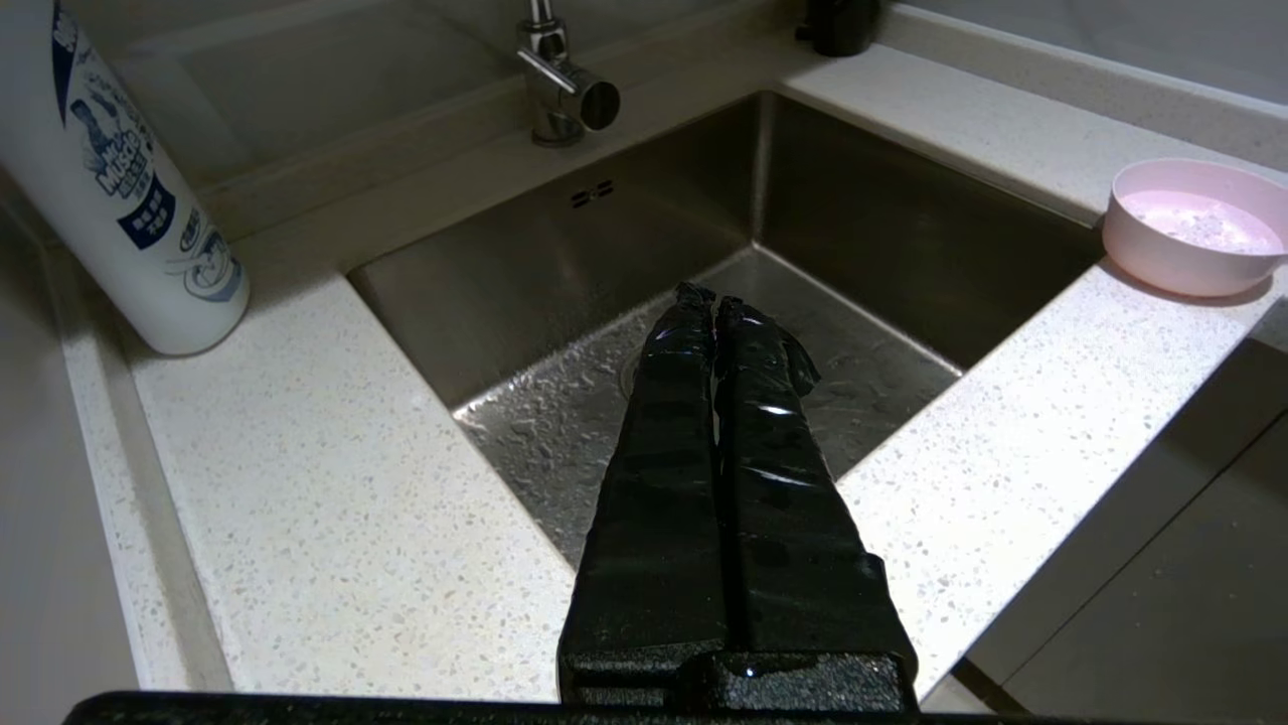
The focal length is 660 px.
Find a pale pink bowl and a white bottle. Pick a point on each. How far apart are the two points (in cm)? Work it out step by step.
Pale pink bowl: at (1214, 263), depth: about 41.7 cm
White bottle: at (83, 157), depth: about 35.8 cm
Difference across the image: about 68.0 cm
Depth difference = 41.7 - 35.8 = 5.9 cm
Straight-line distance = sqrt(difference across the image^2 + depth difference^2) = sqrt(68.0^2 + 5.9^2) = 68.3 cm
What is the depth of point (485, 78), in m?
0.62
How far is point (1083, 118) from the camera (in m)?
0.61
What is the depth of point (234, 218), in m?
0.53
